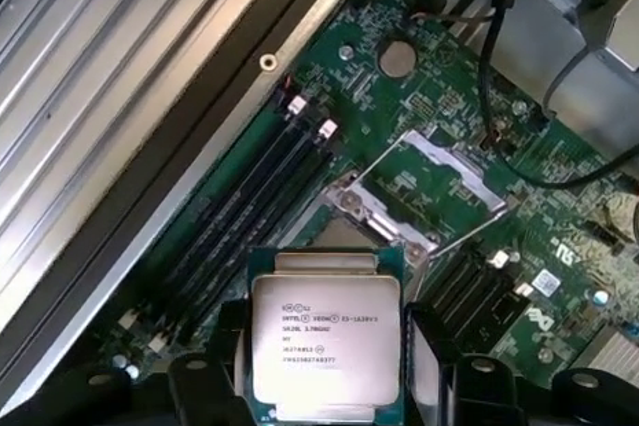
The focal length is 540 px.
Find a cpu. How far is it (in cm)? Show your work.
Pixel: (326, 335)
Endpoints: (324, 248), (324, 423)
Size in the image = 423 − 248 = 175 px
Real size ≈ 4.5 cm
Distance from the camera = focal length × real size ÷ size in the image = 540 × 4.5 ÷ 175 = 13.9 cm
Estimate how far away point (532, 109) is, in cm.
29.8
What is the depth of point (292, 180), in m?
0.300
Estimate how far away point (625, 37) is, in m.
0.215
